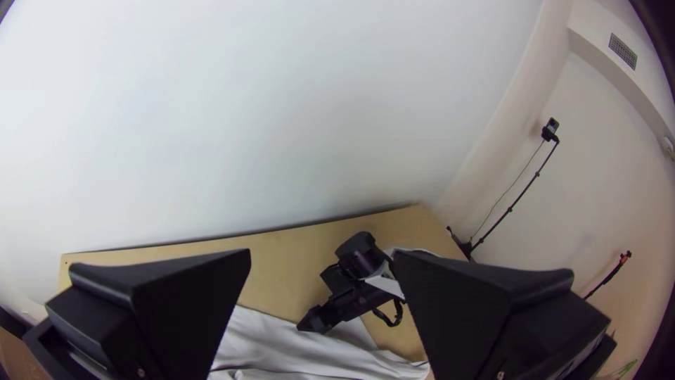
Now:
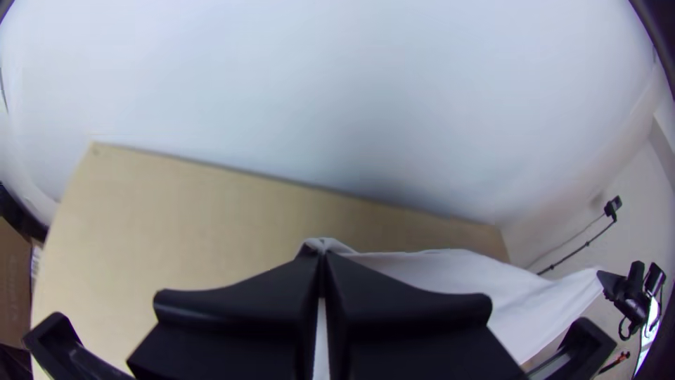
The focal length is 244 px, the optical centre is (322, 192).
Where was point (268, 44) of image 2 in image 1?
[135, 161]
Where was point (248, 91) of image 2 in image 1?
[140, 193]
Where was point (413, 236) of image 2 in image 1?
[317, 246]
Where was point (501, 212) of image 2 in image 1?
[419, 187]
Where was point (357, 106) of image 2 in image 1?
[214, 173]
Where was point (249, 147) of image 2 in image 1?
[161, 226]
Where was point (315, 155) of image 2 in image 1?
[207, 215]
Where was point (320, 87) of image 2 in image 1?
[181, 173]
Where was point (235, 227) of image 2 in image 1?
hidden
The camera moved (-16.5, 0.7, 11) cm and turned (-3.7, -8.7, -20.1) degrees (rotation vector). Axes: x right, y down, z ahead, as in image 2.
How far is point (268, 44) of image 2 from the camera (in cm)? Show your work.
Match in image 1: (135, 161)
Lens distortion: too large to triangulate
Depth: about 25.5 cm
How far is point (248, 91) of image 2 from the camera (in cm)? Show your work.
Match in image 1: (140, 193)
Lens distortion: too large to triangulate
Depth: about 30.8 cm
